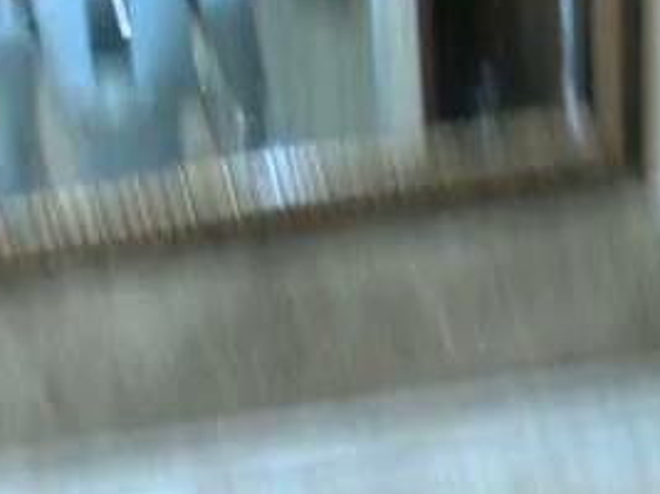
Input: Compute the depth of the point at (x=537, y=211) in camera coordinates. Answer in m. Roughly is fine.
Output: The point at (x=537, y=211) sits about 0.74 m away.
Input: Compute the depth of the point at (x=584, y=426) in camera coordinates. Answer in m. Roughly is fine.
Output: The point at (x=584, y=426) sits about 0.63 m away.
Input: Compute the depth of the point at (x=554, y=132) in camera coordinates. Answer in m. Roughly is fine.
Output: The point at (x=554, y=132) sits about 0.72 m away.
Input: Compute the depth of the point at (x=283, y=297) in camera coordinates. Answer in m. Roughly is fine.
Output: The point at (x=283, y=297) sits about 0.73 m away.
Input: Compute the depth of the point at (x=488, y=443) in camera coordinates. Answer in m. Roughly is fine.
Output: The point at (x=488, y=443) sits about 0.62 m away.
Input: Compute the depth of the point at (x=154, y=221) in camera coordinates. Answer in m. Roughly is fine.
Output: The point at (x=154, y=221) sits about 0.71 m away.
